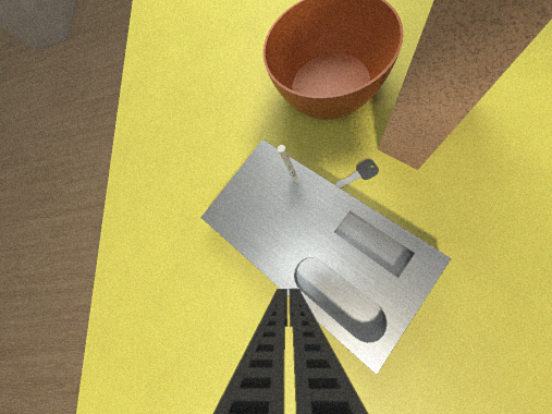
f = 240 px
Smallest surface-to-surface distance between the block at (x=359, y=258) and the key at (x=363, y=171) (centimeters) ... 0.5
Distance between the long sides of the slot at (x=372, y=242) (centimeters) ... 2.5
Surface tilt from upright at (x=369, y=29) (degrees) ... 16
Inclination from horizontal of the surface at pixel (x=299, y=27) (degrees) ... 77
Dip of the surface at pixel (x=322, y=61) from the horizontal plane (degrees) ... 1
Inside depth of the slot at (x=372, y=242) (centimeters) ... 1.3
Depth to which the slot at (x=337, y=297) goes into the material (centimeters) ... 1.6
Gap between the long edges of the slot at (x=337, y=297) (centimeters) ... 3.1
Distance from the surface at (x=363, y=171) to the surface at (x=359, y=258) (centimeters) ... 8.9
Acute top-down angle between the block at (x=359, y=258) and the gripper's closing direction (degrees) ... 39
